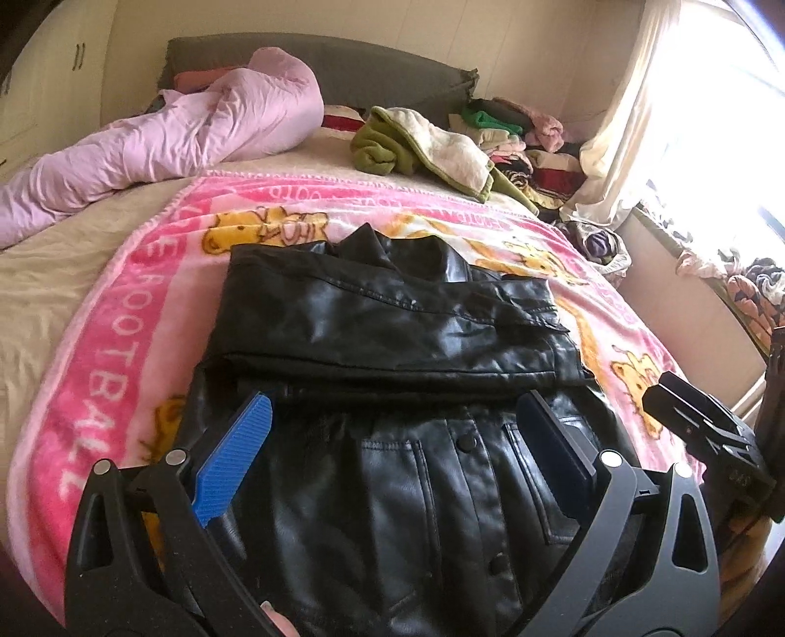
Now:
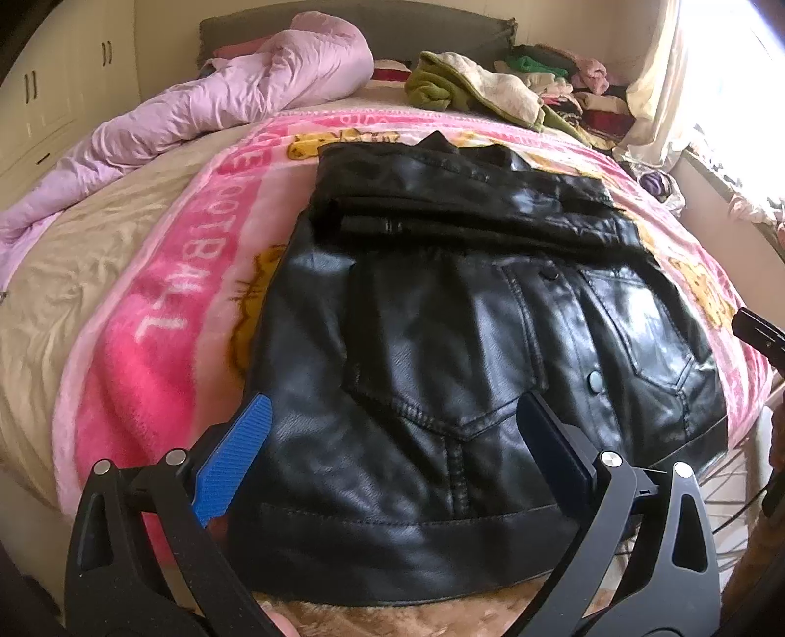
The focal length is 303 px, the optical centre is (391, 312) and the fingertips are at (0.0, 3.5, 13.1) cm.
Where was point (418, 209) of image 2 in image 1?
[321, 374]
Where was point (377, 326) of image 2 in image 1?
[272, 531]
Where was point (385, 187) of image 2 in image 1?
[288, 337]
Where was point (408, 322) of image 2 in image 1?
[303, 526]
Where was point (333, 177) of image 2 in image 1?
[232, 317]
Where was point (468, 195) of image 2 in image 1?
[386, 339]
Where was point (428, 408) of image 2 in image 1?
[323, 609]
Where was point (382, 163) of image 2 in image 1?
[289, 297]
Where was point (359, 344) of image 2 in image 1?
[256, 549]
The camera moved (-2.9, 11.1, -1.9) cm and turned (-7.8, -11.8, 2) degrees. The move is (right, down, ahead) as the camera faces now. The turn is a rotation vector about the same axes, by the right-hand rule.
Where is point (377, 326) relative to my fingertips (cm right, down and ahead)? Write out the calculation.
Same point in image 1: (272, 531)
Lens distortion: too large to triangulate
Depth ~ 19.2 cm
Right of the camera = (x - centre x) * depth / focal length = (377 - 391) * 19.2 / 303 = -0.9 cm
Down from the camera = (y - centre y) * depth / focal length = (326 - 312) * 19.2 / 303 = 0.9 cm
Offset = (right, down, depth) - fingertips = (-0.9, 0.9, 19.2) - (0.0, 3.5, 13.1) = (-0.9, -2.6, 6.1) cm
Between the fingers? no
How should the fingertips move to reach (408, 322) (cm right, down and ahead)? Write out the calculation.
Same point in image 1: (303, 526)
Lens distortion: too large to triangulate
Depth ~ 19.6 cm
Right of the camera = (x - centre x) * depth / focal length = (408 - 391) * 19.6 / 303 = 1.1 cm
Down from the camera = (y - centre y) * depth / focal length = (322 - 312) * 19.6 / 303 = 0.6 cm
Offset = (right, down, depth) - fingertips = (1.1, 0.6, 19.6) - (0.0, 3.5, 13.1) = (1.1, -2.9, 6.5) cm
Between the fingers? no
